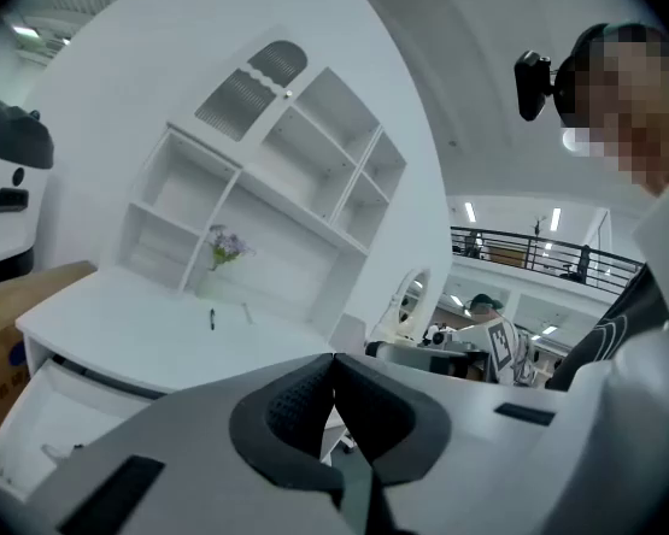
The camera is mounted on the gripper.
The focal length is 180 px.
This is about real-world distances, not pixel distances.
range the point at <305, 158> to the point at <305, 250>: 51.7 cm
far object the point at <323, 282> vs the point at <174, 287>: the point at <323, 282>
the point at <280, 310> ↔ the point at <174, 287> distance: 56.4 cm
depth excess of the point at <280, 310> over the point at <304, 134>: 29.1 cm
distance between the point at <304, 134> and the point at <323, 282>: 83.7 cm
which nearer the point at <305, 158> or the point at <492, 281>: the point at <305, 158>
